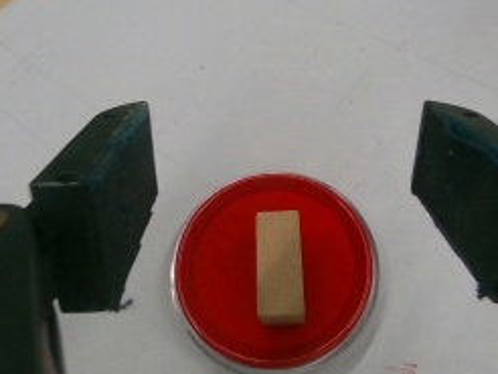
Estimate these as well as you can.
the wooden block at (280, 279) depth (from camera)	142 mm
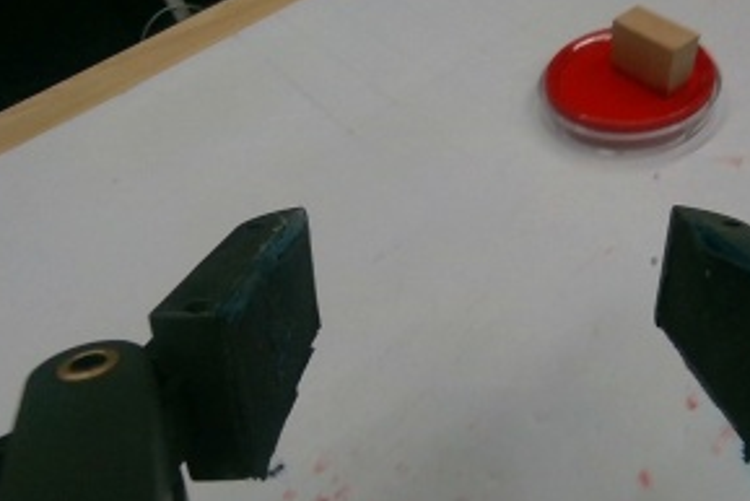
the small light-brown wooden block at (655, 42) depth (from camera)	232 mm
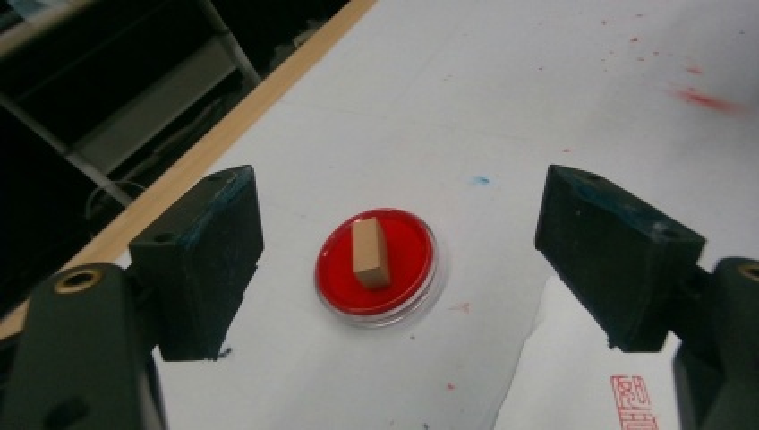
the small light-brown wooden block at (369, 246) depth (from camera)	218 mm
